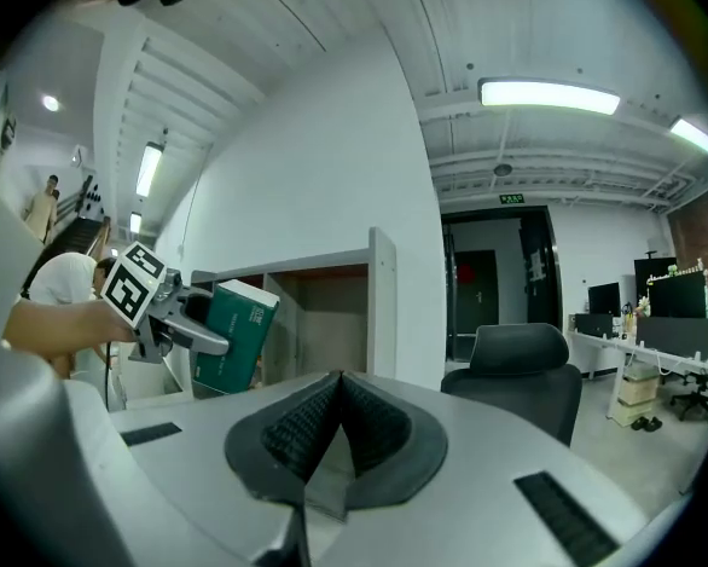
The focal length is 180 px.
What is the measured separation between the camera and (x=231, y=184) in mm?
882

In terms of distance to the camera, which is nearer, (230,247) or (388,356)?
(388,356)

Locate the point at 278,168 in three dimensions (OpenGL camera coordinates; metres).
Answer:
(-0.315, 0.489, -0.662)

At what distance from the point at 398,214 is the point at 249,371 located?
0.432m

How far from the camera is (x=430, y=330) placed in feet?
1.157

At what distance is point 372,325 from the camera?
0.258 m

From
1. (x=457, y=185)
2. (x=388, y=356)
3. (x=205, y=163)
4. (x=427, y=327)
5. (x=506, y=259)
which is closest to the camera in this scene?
(x=388, y=356)

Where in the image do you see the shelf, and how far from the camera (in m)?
(320, 311), 0.469 m

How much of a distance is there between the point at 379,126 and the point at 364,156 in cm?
12.4

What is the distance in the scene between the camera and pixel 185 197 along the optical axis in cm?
160.3

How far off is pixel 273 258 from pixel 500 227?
5.806 meters

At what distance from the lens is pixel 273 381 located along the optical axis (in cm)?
37.5

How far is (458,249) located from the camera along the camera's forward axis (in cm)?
472.5

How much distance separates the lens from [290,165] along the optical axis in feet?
2.055

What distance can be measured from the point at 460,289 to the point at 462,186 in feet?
10.089

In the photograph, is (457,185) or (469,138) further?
(457,185)

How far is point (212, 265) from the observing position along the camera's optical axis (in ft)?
2.841

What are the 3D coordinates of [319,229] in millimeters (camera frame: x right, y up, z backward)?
(-101, 161, -519)
